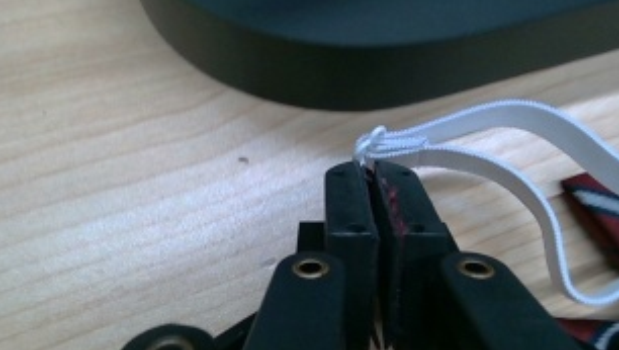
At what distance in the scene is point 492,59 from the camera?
0.123m

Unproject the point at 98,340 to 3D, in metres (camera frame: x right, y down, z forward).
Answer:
(-0.050, 0.040, 0.106)

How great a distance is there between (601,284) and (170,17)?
0.136m

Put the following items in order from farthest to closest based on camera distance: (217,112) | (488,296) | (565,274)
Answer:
(217,112), (565,274), (488,296)

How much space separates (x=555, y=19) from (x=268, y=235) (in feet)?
0.313

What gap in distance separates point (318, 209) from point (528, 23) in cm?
7.4

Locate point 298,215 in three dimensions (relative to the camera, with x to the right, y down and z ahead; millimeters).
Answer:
(-3, 11, 119)

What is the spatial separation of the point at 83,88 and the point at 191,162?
44 millimetres

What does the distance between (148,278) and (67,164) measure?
0.042 meters

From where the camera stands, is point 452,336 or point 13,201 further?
point 13,201

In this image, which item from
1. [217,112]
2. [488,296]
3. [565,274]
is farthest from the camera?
[217,112]

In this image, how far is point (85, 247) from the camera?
0.116 metres

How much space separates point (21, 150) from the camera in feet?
0.418

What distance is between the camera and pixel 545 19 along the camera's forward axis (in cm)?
11.2

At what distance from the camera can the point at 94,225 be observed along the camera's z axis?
4.65 inches

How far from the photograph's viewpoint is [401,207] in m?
0.083

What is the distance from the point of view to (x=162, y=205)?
12.1 cm

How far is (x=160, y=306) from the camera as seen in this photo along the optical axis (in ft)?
0.359

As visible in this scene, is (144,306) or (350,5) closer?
(144,306)

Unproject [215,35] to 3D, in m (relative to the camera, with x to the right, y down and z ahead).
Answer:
(-0.025, -0.037, 0.117)

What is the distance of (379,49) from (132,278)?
0.084 meters

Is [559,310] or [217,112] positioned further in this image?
[217,112]

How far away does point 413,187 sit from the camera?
8.9 centimetres
